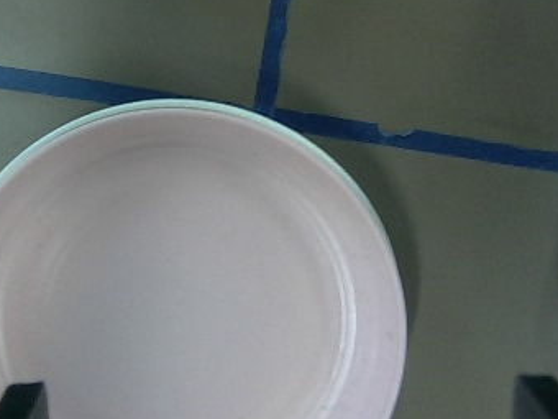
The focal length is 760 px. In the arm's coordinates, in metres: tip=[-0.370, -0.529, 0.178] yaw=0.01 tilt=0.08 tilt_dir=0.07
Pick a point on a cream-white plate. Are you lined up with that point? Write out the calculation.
Cream-white plate: at (173, 262)
Spot straight below the gripper: (212, 206)
Offset right in the image ≈ -0.019 m
Offset up in the image ≈ -0.027 m
Image right, in the arm's axes = (cos(yaw), sin(yaw)) = (cos(0.01), sin(0.01)) = (1.000, 0.010)
Image up, in the arm's axes = (-sin(yaw), cos(yaw)) = (-0.010, 1.000)
Move = offset right · image right + offset up · image up = -0.019 · (1.000, 0.010) + (-0.027) · (-0.010, 1.000) = (-0.019, -0.027) m
New position = tip + move = (-0.370, -0.529) + (-0.019, -0.027) = (-0.389, -0.556) m
Length of the move = √((-0.019)² + (-0.027)²) = 0.033 m
Lined up (within 0.02 m)? 0.033 ≥ 0.02, so no
